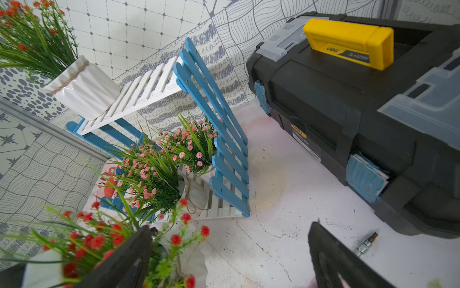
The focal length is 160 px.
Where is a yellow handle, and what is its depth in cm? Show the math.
Pixel: (348, 40)
Opposite edges: (307, 38), (393, 50)
Size in the image = sqrt((393 - 307)^2 + (50 - 38)^2) = 87 px
Physical size ≈ 11.9 cm
Distance from the camera = focal length * physical size / size in the image = 160 * 11.9 / 87 = 21.9 cm
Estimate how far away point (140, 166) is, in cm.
34.6
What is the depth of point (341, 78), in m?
0.233
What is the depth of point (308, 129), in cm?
29.0
